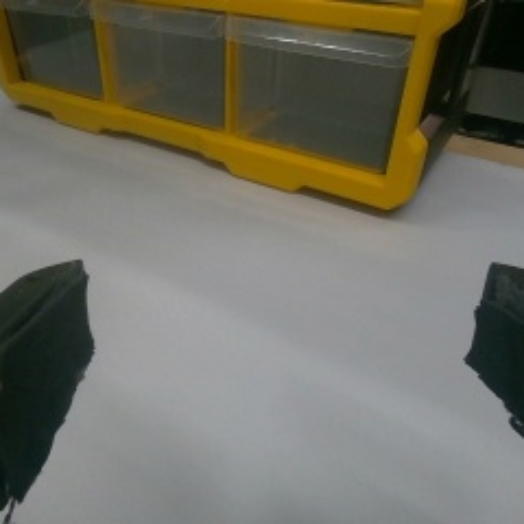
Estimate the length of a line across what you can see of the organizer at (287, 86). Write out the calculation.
True size ≈ 36.7 cm
Edges: (27, 104), (459, 104)
Apparent size = 459 - 27 = 432 px
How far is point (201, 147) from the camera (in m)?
0.35
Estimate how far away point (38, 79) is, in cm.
43.5
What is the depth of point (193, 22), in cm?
30.9
